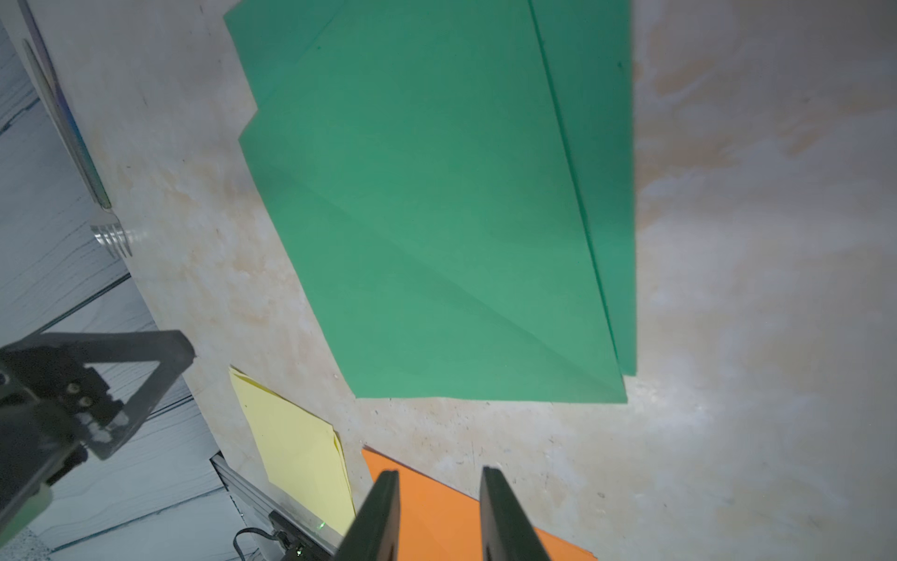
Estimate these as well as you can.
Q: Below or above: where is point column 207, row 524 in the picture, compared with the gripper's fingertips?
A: Point column 207, row 524 appears below the gripper's fingertips in the picture.
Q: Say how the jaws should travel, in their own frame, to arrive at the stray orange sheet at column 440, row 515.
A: Move 0.1 inches to the left, 7.2 inches down and 3.7 inches forward.
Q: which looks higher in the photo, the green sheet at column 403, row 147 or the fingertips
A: The green sheet at column 403, row 147 is higher in the photo.
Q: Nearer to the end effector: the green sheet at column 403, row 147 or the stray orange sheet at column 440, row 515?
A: The green sheet is closer.
